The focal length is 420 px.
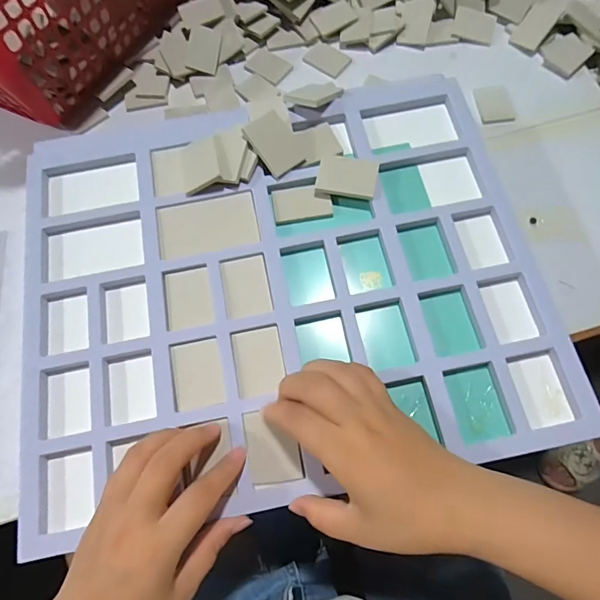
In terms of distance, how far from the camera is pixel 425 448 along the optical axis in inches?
10.32

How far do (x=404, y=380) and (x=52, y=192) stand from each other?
36.9 cm

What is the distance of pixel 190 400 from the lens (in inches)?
12.75

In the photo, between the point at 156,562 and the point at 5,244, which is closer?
the point at 156,562

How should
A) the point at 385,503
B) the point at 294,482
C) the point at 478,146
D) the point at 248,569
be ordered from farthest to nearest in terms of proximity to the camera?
the point at 248,569, the point at 478,146, the point at 294,482, the point at 385,503

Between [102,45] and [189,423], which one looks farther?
[102,45]

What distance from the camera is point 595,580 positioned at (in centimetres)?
23.3

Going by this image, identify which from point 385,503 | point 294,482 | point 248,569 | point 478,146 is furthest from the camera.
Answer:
point 248,569

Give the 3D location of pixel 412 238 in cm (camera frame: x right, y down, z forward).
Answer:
(10.1, -5.5, 37.5)

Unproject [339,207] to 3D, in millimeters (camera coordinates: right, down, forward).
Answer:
(36, -86, 390)

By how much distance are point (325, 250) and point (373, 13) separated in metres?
0.389

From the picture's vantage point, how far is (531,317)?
0.346 metres

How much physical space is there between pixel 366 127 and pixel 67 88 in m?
0.364

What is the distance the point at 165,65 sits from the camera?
1.782 feet

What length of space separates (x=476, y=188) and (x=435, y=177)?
0.125 feet

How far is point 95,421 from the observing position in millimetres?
321

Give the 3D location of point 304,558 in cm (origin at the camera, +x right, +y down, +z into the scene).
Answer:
(0.5, 30.5, 49.5)

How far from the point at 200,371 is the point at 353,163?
23.0 cm

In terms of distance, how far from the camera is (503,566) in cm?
23.8

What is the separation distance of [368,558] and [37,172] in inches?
19.47

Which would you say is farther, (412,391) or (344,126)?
(344,126)

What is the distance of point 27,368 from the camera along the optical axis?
337 mm

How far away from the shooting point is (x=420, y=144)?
1.351 ft
